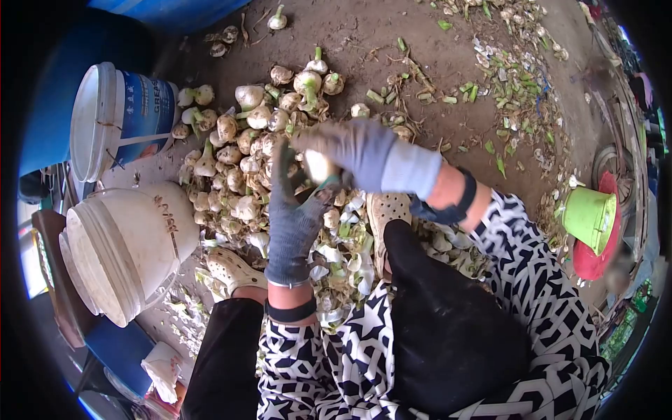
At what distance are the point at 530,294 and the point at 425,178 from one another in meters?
0.18

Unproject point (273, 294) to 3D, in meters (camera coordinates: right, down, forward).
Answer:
(-0.095, 0.115, 0.257)

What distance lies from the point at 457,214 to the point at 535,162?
601mm

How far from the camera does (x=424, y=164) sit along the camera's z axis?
0.24 m

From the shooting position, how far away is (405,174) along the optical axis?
0.25 meters

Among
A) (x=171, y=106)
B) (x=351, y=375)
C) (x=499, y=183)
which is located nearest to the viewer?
(x=351, y=375)

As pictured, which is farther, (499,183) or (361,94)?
(499,183)

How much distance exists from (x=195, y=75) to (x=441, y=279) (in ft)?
2.43

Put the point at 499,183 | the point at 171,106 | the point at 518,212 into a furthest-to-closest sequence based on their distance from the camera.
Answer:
the point at 499,183 > the point at 171,106 > the point at 518,212

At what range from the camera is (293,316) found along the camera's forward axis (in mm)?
254

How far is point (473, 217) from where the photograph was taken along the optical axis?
0.25 m

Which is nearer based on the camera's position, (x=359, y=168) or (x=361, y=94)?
(x=359, y=168)

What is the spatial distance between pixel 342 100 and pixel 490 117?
1.397ft

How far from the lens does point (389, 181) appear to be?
0.26 meters

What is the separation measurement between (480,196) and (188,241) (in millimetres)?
714

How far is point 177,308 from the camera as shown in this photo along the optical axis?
1.980ft

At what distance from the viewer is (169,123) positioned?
401mm

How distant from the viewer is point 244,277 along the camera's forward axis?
0.51 m

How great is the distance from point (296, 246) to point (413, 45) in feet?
1.81

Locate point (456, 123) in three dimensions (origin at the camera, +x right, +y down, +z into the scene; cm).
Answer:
(29.6, -22.3, 49.2)

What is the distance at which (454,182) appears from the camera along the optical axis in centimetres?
23.9

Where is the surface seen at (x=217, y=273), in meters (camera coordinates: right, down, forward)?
(-0.367, 0.190, 0.515)

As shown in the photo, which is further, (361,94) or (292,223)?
(361,94)
